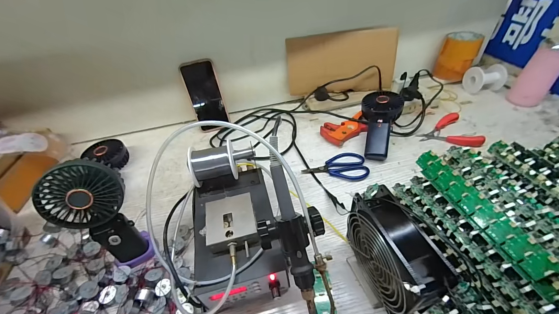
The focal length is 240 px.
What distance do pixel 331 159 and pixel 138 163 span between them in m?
0.43

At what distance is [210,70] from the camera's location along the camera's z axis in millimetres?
560

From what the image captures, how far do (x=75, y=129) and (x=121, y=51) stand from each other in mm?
226

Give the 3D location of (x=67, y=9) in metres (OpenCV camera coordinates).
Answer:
(-0.401, -0.279, 0.451)

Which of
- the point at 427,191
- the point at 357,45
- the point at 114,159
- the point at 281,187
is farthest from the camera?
the point at 357,45

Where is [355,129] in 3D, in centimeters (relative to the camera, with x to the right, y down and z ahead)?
(17.3, -6.2, 53.9)

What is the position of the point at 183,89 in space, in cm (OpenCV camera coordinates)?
(-22.5, -16.0, 56.0)

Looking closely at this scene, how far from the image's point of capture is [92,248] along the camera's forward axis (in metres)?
0.38

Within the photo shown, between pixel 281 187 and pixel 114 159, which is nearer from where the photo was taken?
pixel 281 187

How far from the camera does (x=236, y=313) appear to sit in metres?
0.32

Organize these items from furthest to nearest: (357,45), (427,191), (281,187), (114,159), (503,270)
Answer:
(357,45) > (114,159) > (427,191) > (503,270) > (281,187)

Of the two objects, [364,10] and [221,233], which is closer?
[221,233]

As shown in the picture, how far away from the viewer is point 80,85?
1.790 ft

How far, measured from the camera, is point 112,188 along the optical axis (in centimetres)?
31.4

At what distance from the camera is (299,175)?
1.579ft

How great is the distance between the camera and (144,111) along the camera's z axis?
0.60 m

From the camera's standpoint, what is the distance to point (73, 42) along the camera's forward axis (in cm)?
49.5

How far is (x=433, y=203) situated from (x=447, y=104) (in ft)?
1.20

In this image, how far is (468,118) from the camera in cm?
55.2

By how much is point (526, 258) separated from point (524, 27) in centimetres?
65.4

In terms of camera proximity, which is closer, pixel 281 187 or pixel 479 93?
pixel 281 187

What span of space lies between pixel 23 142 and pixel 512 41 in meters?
1.18

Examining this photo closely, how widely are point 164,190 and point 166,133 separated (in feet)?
0.62
